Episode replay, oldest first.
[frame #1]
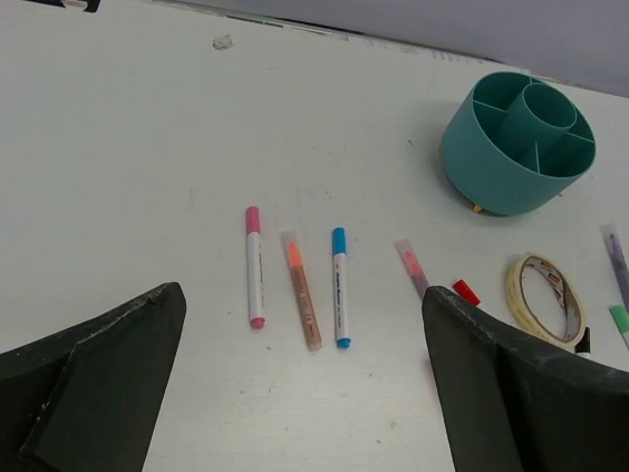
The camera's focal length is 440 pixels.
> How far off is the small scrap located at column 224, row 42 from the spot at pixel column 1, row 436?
The straight-line distance between the spot at pixel column 1, row 436 and the small scrap located at column 224, row 42 is 57.0 centimetres.
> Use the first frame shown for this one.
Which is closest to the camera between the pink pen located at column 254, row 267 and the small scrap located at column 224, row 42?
Depth-wise, of the pink pen located at column 254, row 267 and the small scrap located at column 224, row 42, the nearer is the pink pen.
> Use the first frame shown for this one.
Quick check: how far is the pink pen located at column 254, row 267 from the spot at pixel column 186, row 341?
The straight-line distance between the pink pen located at column 254, row 267 and the spot at pixel column 186, row 341 is 9.1 centimetres.
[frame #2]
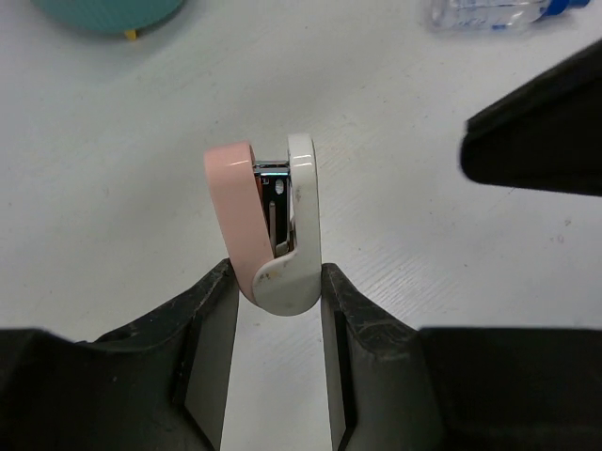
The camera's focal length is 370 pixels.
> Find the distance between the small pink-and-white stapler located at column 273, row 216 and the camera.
Relative to the camera, the small pink-and-white stapler located at column 273, row 216 sits at a depth of 12.5 centimetres.
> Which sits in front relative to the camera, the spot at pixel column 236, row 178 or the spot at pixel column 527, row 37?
Of the spot at pixel column 236, row 178 and the spot at pixel column 527, row 37, the one in front from the camera's view is the spot at pixel column 236, row 178.
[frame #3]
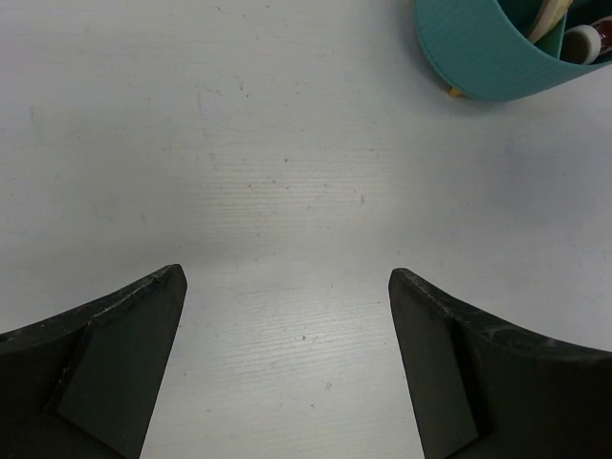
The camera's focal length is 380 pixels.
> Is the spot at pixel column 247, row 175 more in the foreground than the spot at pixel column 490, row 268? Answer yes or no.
Yes
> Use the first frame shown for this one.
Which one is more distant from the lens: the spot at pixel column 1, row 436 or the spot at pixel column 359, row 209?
Measured from the camera, the farther of the spot at pixel column 1, row 436 and the spot at pixel column 359, row 209 is the spot at pixel column 359, row 209.
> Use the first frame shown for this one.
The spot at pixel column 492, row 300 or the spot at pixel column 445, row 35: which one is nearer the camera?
In the depth comparison of the spot at pixel column 492, row 300 and the spot at pixel column 445, row 35, the closer one is the spot at pixel column 492, row 300.
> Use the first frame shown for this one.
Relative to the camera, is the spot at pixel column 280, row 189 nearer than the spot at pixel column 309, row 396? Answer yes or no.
No
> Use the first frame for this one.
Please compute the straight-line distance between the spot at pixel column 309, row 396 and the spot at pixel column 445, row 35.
In the real scene, the spot at pixel column 309, row 396 and the spot at pixel column 445, row 35 are separated by 57.0 centimetres, point to point.
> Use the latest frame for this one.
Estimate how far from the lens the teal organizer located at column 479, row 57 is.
From the lens, the teal organizer located at column 479, row 57 is about 25.5 centimetres away.
